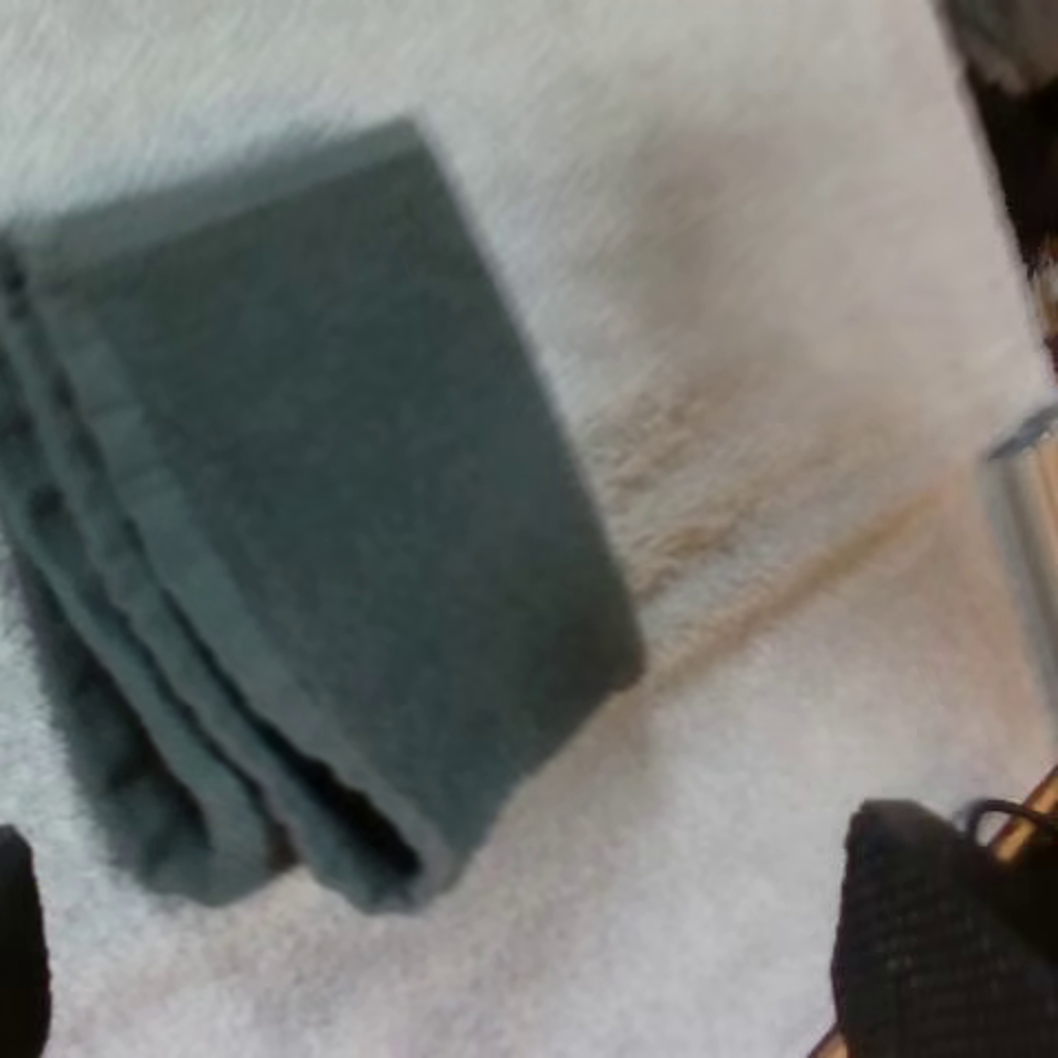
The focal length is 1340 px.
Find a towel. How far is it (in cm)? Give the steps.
Position in the image: (296, 508)
Opposite edges: (195, 186), (422, 902)
Size in pixels = √((422 − 195)² + (902 − 186)²) = 751 px
Physical size ≈ 16.9 cm
Distance from the camera = focal length × physical size ÷ size in pixels = 1340 × 16.9 ÷ 751 = 30.2 cm
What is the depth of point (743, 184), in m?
0.454
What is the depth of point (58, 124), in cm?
29.3
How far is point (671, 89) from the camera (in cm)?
43.5
